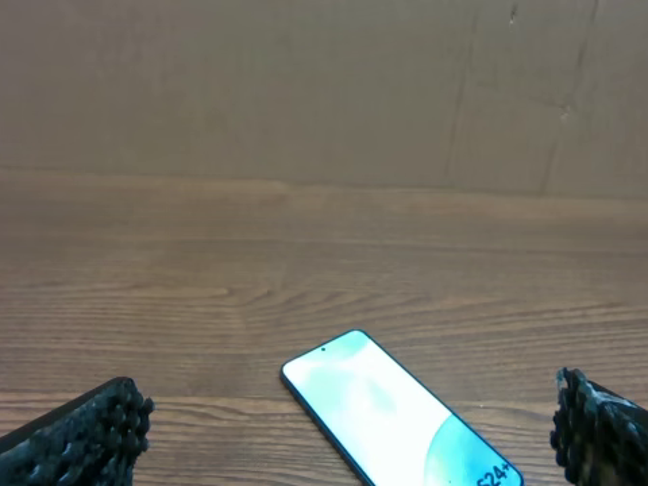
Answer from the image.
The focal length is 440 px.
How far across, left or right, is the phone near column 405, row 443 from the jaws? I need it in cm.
Roughly 3.1 centimeters to the right.
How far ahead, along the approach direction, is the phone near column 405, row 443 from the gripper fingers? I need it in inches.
Something like 4.5 inches.
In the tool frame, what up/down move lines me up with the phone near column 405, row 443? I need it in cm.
Shift 15.2 centimeters down.
